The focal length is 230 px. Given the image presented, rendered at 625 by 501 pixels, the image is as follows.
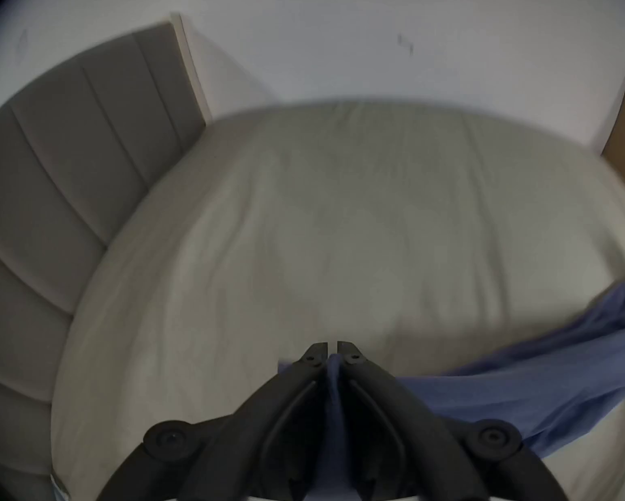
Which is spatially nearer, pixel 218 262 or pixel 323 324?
pixel 323 324

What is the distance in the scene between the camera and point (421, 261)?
19.3 cm

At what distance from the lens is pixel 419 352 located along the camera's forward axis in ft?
0.484

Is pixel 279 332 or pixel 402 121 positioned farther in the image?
pixel 402 121

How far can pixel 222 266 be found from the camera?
8.82 inches

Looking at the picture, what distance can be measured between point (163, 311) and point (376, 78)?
0.676 meters

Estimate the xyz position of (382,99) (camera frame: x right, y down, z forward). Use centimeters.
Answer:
(15.9, -35.9, 45.6)

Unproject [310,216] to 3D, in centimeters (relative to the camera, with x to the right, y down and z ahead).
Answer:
(-0.3, -3.7, 24.6)

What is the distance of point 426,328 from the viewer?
157mm

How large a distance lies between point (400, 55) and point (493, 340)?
646 millimetres

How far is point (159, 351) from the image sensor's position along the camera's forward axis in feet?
0.578

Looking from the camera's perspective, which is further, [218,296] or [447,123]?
[447,123]

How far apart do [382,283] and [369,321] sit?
0.036 metres

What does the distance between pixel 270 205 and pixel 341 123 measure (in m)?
0.242

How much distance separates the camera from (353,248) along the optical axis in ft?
0.700

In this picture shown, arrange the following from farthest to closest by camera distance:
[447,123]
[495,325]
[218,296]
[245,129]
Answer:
[245,129]
[447,123]
[218,296]
[495,325]

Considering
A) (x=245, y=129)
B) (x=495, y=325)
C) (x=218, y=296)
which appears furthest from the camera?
(x=245, y=129)

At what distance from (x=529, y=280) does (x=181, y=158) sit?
0.597 metres

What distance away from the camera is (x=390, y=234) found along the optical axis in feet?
0.710

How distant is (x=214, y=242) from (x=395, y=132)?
0.333 m

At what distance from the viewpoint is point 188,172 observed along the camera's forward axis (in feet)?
1.194

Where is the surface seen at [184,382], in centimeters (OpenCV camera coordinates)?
(-11.2, 11.1, 15.7)

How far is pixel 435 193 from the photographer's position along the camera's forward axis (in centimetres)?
24.4
